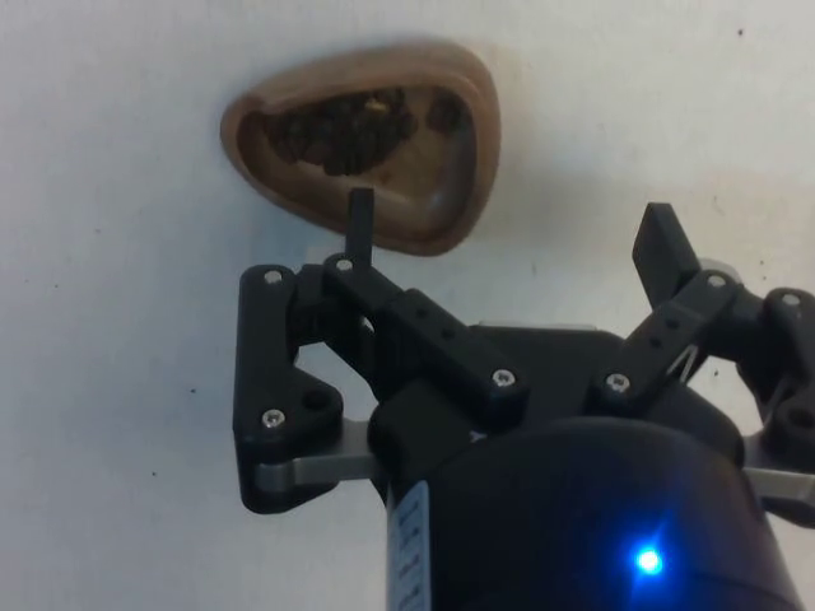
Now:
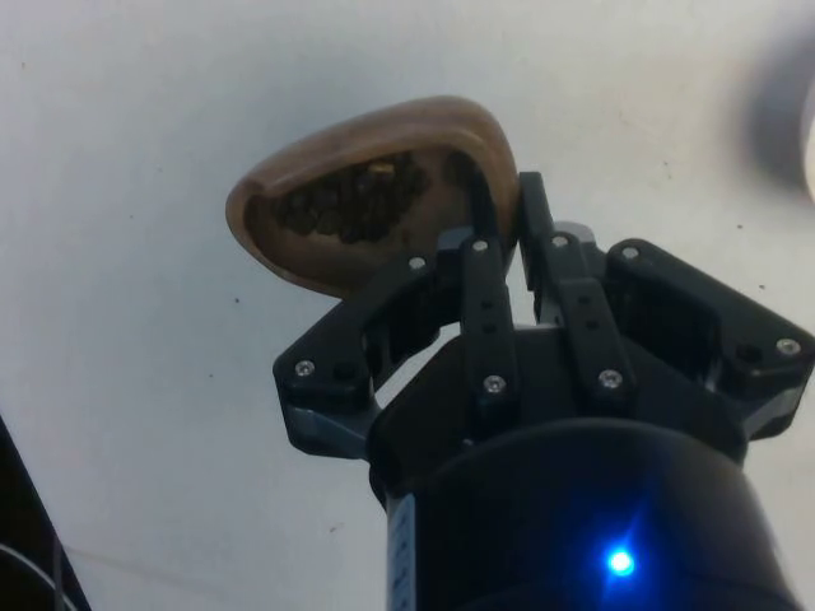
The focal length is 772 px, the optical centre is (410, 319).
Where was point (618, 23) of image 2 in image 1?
[712, 78]
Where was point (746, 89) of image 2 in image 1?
out of view
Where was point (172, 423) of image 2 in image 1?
[82, 519]
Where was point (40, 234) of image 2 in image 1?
out of view
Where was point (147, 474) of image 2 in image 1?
[50, 572]
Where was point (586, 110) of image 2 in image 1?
[652, 185]
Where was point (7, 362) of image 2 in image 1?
out of view
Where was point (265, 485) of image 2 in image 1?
[198, 590]
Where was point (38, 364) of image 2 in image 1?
out of view
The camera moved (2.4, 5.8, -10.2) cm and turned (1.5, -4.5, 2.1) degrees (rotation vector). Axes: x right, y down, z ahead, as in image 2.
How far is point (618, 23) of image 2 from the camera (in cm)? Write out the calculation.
Match in image 1: (712, 78)
Lens distortion: small
Corrected for the turn = (712, 78) rotated by (-1.5, 4.5, -2.1) degrees = (772, 80)
Shift in x = 772 - 618 = 154 px
Pixels from centre = 772 - 410 = 362 px
Depth = (focal length · move right - pixels from centre · move ahead) / shift = (772 · 2.4 - 362 · (-10.2)) / 154 = (1852.8 - (-3692.4)) / 154 = 5545.2 / 154 = 36.0 cm
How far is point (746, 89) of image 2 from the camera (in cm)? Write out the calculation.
Match in image 1: out of view, so can't triangulate
Estimated depth ≈ 37.1 cm
